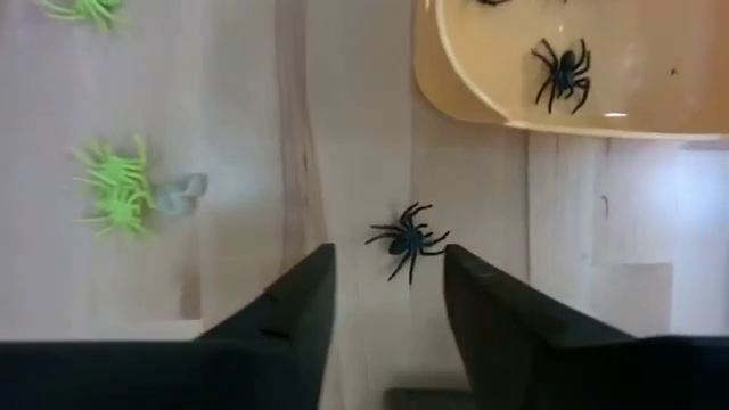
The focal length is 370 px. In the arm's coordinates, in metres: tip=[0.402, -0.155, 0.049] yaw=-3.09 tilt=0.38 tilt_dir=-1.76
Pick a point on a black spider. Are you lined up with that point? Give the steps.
Black spider: pixel (407, 240)
Going straight down, the gripper lands at: (375, 245)
Offset right in the picture ≈ 0.014 m
Offset up in the picture ≈ 0.001 m
Picture right, in the arm's axes = (cos(yaw), sin(yaw)) = (cos(-3.09), sin(-3.09)) = (-0.999, -0.052)
Picture up, in the arm's axes = (-sin(yaw), cos(yaw)) = (0.052, -0.999)
Move = offset right × picture right + offset up × picture up = 0.014 × (-0.999, -0.052) + 0.001 × (0.052, -0.999) = (-0.014, -0.002) m
Target = tip + move = (0.402, -0.155) + (-0.014, -0.002) = (0.388, -0.157) m
Length of the move = √((-0.014)² + (-0.002)²) = 0.014 m
Lined up (within 0.02 m)? 0.014 < 0.02, so yes
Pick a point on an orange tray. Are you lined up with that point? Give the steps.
Orange tray: pixel (457, 79)
Going straight down, the gripper lands at: (375, 245)
Offset right in the picture ≈ 0.015 m
Offset up in the picture ≈ 0.052 m
Picture right, in the arm's axes = (cos(yaw), sin(yaw)) = (cos(-3.09), sin(-3.09)) = (-0.999, -0.052)
Picture up, in the arm's axes = (-sin(yaw), cos(yaw)) = (0.052, -0.999)
Move = offset right × picture right + offset up × picture up = 0.015 × (-0.999, -0.052) + 0.052 × (0.052, -0.999) = (-0.012, -0.053) m
Target = tip + move = (0.402, -0.155) + (-0.012, -0.053) = (0.390, -0.208) m
Length of the move = √((-0.012)² + (-0.053)²) = 0.054 m
Lined up (within 0.02 m)? 0.054 ≥ 0.02, so no
